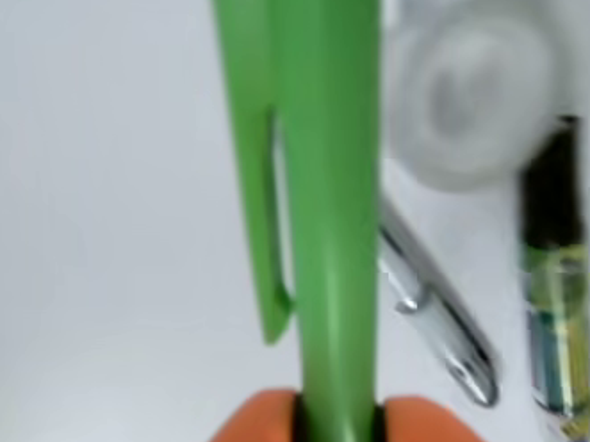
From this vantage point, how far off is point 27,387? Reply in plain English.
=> Depth: 155 mm.
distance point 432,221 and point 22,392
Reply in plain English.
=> Close to 112 mm.
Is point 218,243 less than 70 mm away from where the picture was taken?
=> no
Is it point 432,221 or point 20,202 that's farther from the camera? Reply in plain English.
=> I'd go with point 432,221.
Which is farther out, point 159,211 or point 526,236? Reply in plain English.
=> point 526,236
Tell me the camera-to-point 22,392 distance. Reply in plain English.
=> Close to 155 mm.
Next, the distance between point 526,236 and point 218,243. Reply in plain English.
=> ~87 mm
